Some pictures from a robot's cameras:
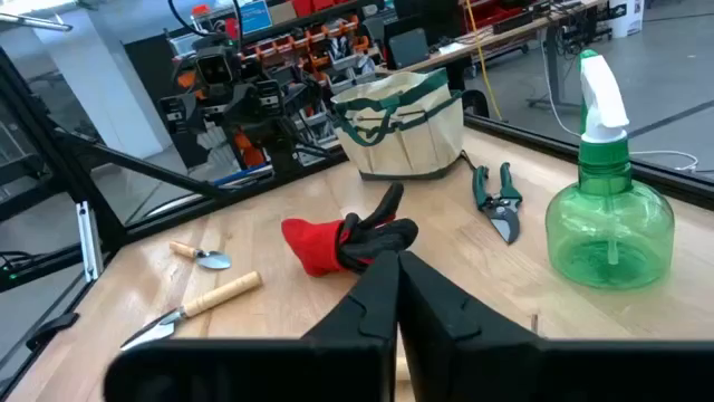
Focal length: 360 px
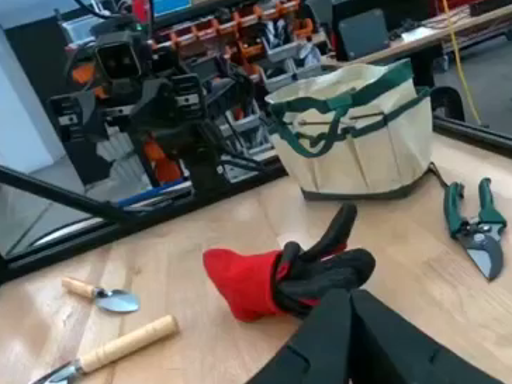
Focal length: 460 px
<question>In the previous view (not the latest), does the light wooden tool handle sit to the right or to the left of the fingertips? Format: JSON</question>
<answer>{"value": "left"}</answer>
